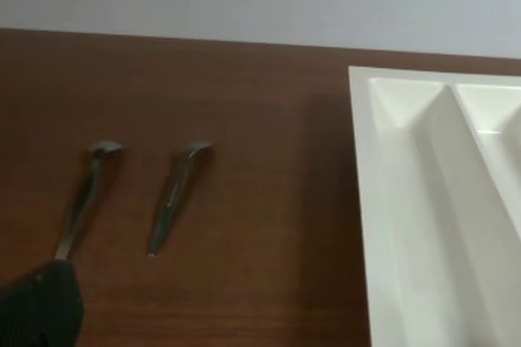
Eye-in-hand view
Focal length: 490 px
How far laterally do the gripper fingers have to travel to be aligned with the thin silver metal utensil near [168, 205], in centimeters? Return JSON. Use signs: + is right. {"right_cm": -10.8}
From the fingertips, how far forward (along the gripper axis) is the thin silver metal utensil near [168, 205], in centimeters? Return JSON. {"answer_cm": 22.0}
